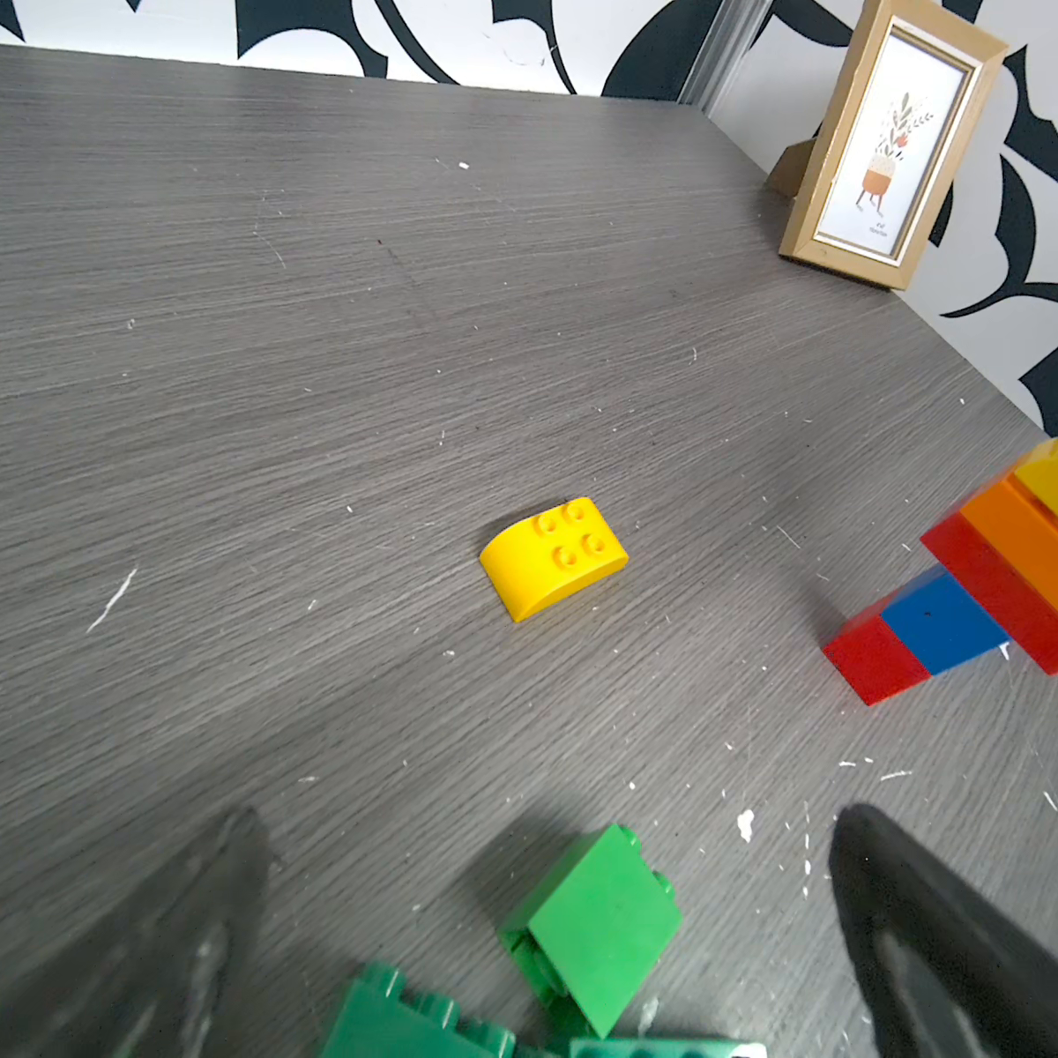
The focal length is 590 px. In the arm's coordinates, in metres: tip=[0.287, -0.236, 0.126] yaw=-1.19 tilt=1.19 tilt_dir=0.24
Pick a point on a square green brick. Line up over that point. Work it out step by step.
Square green brick: at (585, 938)
Going straight down, the gripper lands at: (413, 932)
Gap right in the image ≈ 0.042 m
Gap up in the image ≈ -0.003 m
Image right, in the arm's axes = (cos(yaw), sin(yaw)) = (cos(-1.19), sin(-1.19)) = (0.372, -0.928)
Image up, in the arm's axes = (-sin(yaw), cos(yaw)) = (0.928, 0.372)
Move = gap right × image right + gap up × image up = 0.042 × (0.372, -0.928) + (-0.003) × (0.928, 0.372) = (0.013, -0.040) m
New position = tip + move = (0.287, -0.236) + (0.013, -0.040) = (0.300, -0.276) m
Length of the move = √(0.013² + (-0.040)²) = 0.042 m
Lined up to begin with (within 0.02 m)? 0.042 ≥ 0.02, so no
